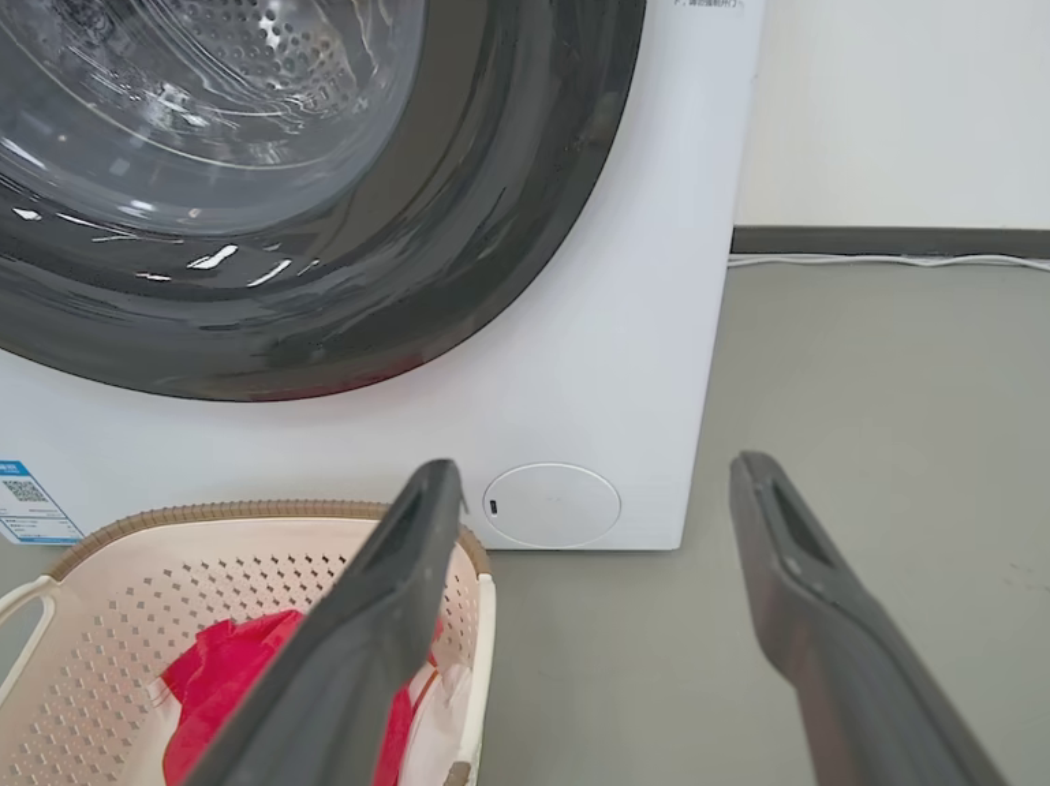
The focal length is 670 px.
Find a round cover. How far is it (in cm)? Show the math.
Location: (555, 505)
Endpoints: (485, 505), (620, 505)
Size in pixels = 620 - 485 = 135 px
Actual size ~ 10.1 cm
Depth = focal length * actual size / size in pixels = 670 * 10.1 / 135 = 50.1 cm
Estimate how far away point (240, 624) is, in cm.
47.1
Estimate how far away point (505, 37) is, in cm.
28.5
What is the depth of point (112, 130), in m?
0.372
